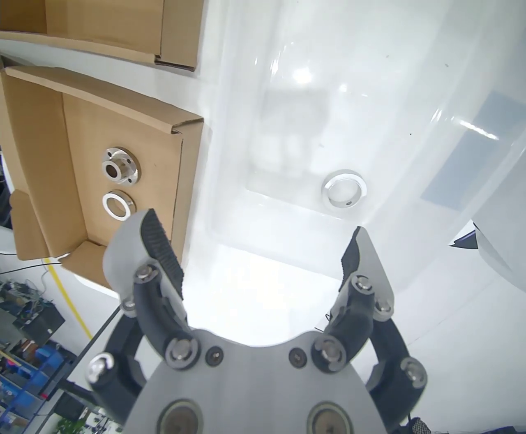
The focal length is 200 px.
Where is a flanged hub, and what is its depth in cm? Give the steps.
Pixel: (120, 163)
Endpoints: (118, 184), (125, 149)
Size in the image = √((125 − 118)² + (184 − 149)²) = 36 px
Physical size ≈ 4.9 cm
Distance from the camera = focal length × physical size ÷ size in the image = 200 × 4.9 ÷ 36 = 27.2 cm
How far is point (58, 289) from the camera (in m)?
2.204
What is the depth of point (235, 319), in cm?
43.5
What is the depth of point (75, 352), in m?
3.442
